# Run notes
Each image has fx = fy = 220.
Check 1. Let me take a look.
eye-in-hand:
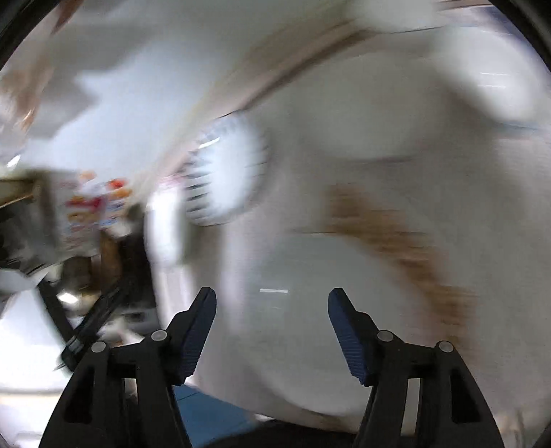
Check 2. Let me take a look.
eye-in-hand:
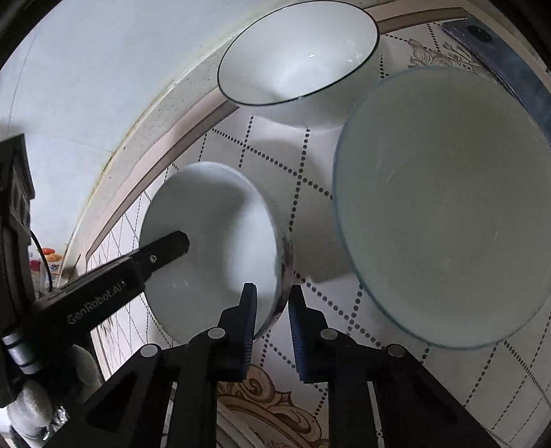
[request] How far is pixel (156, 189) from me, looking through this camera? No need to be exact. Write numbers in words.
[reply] nine inches
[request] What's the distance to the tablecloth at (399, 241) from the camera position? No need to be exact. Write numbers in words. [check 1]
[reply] nine inches
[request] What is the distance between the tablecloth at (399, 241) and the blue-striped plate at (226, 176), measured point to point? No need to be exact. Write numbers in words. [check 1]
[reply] twelve inches
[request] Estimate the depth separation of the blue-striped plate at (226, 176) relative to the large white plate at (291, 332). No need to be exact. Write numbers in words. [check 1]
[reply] three inches
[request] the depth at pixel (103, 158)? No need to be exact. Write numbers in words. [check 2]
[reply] nine inches
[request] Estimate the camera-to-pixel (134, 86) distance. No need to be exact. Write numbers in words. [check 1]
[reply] ten inches
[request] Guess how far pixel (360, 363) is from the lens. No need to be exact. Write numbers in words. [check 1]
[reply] three inches
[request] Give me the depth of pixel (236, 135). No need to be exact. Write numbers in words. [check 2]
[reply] seven inches
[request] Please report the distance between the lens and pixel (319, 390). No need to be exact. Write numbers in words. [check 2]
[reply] five inches
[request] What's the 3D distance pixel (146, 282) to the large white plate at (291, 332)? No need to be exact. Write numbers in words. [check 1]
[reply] eighteen inches
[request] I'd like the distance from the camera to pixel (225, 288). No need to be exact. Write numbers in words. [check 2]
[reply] six inches
